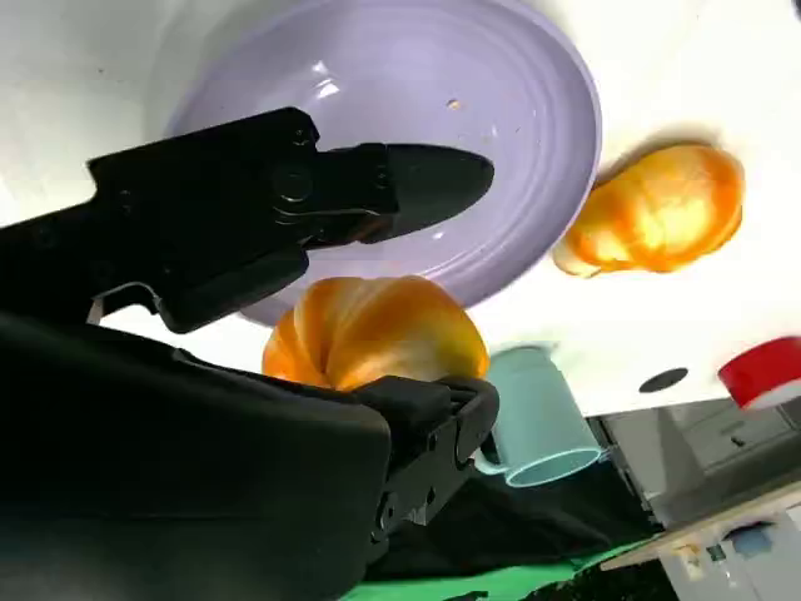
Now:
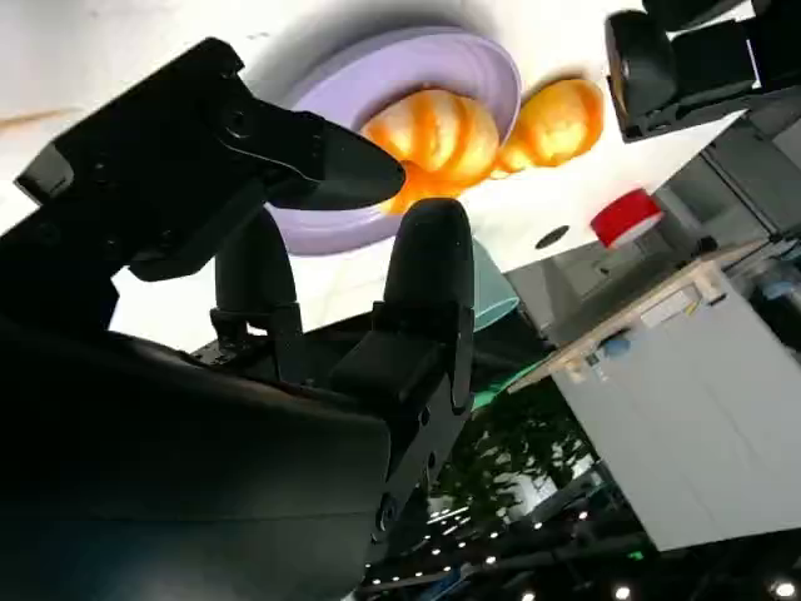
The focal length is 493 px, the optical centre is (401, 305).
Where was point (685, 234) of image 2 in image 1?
out of view
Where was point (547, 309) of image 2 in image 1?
[658, 476]
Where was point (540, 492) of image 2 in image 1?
out of view
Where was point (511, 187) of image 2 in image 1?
[599, 294]
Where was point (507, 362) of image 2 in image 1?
[596, 533]
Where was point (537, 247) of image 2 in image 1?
[641, 390]
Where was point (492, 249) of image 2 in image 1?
[572, 381]
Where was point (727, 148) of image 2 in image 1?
out of view
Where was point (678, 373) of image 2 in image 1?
out of view
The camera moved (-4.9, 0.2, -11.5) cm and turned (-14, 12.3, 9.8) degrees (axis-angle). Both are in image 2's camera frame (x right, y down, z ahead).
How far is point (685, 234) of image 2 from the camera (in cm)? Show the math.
Same point in image 1: out of view, so can't triangulate
Estimated depth ≈ 207.6 cm
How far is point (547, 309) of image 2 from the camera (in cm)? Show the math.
Same point in image 1: (658, 476)
Lens distortion: small
With the camera's turn undone = (658, 476) rotated by (14, -12.3, -9.8) degrees = (540, 309)
Shift in x = 540 - 547 = -7 px, too small to triangulate
Estimated depth ≈ 203.2 cm
